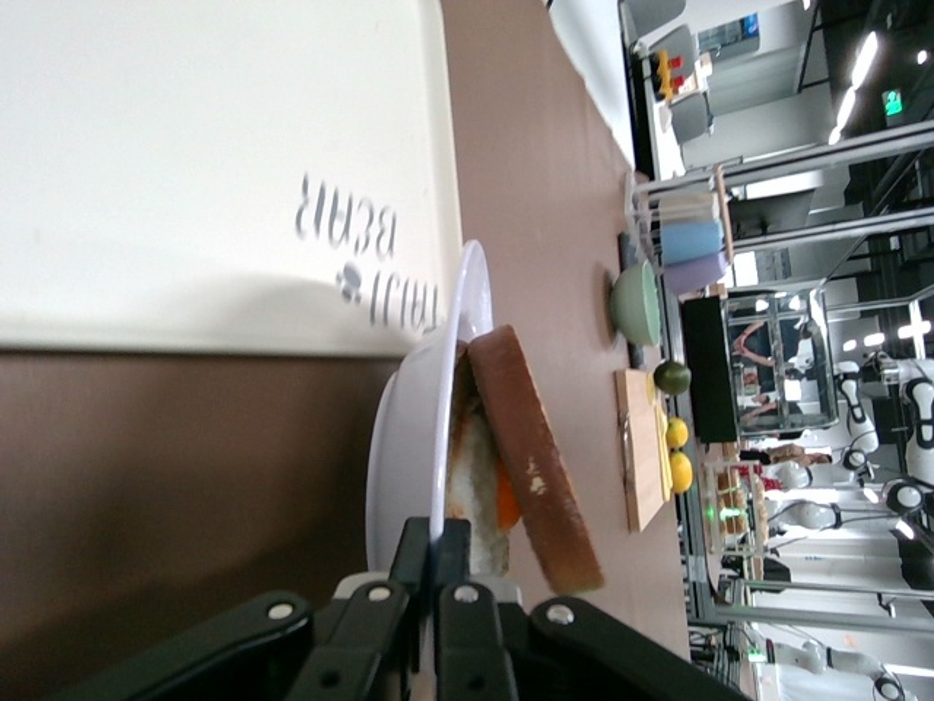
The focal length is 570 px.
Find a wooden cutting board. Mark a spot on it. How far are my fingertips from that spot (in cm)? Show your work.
Where the fingertips would meet: at (436, 570), depth ≈ 16.4 cm
Wooden cutting board: at (634, 395), depth ≈ 86.4 cm
Ahead = object depth - fingertip depth = 86.4 - 16.4 = 70.0 cm
Right of the fingertips ≈ 25.9 cm
Down from the fingertips ≈ -0.4 cm
Distance = √(ahead² + right² + down²) = √(70.0² + 25.9² + (-0.4)²) = 74.6 cm
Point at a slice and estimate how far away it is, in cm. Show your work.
Pixel: (514, 409)
Edges: (509, 471), (558, 454)
Size in the image = √((558 - 509)² + (471 - 454)²) = 52 px
Real size ≈ 1.6 cm
Depth = focal length × real size / size in the image = 570 × 1.6 / 52 = 17.5 cm
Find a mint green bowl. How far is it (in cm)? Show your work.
Pixel: (634, 298)
Edges: (631, 266), (638, 343)
Size in the image = √((638 - 631)² + (343 - 266)²) = 77 px
Real size ≈ 11.6 cm
Depth = focal length × real size / size in the image = 570 × 11.6 / 77 = 85.9 cm
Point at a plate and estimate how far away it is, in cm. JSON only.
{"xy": [406, 475], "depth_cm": 16.7}
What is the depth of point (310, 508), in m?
0.237
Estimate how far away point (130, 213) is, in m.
0.182
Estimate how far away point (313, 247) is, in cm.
26.0
